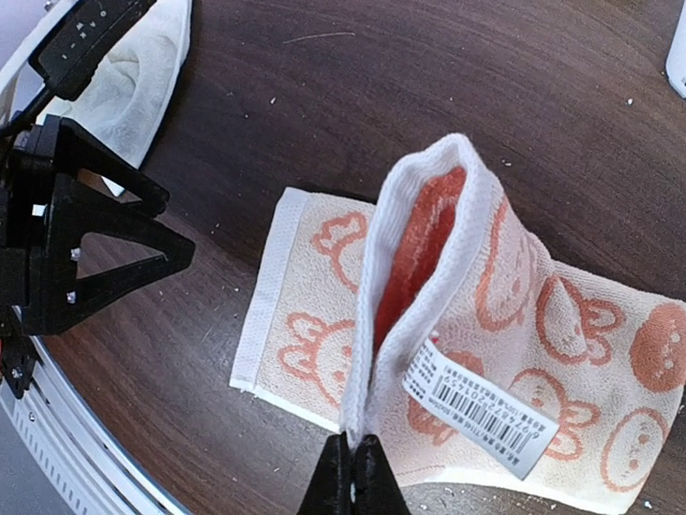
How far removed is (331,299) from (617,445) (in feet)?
0.594

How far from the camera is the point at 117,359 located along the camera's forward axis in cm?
23.3

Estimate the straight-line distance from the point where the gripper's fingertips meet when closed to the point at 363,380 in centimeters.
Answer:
2.3

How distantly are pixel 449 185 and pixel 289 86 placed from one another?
0.174 metres

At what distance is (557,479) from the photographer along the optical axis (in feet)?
0.502

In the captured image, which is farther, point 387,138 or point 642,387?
point 387,138

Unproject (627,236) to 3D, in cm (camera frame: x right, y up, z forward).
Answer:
(16.8, 1.1, 17.4)

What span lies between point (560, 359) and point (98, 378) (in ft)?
1.057

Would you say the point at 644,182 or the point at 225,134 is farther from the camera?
the point at 225,134

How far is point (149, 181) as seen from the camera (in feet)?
0.600

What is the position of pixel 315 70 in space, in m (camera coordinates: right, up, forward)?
(-0.023, 0.129, 0.231)

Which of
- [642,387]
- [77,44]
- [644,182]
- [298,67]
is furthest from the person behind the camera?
[298,67]

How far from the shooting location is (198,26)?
0.874 ft

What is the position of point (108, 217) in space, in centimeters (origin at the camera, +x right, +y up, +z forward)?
(-9.0, 1.4, 11.6)

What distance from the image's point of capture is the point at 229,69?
0.248 m

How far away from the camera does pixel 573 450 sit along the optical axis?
5.79 inches

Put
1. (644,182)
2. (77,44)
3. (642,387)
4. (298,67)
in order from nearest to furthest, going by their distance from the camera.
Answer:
(77,44) < (642,387) < (644,182) < (298,67)

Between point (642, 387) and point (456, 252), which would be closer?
point (456, 252)

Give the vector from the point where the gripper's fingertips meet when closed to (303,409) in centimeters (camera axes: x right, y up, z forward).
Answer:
(-2.7, -3.3, 10.2)

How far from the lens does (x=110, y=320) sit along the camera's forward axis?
0.239 meters

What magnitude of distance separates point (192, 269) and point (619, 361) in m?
0.260

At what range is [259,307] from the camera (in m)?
0.203

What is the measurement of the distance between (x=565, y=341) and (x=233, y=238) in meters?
0.200

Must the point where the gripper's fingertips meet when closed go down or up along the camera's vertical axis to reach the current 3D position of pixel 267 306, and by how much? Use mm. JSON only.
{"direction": "up", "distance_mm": 26}

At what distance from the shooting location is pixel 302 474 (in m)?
0.194

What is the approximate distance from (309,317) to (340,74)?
160mm

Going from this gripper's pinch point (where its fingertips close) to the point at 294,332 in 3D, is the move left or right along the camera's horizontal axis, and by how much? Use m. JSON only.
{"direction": "left", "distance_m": 0.032}
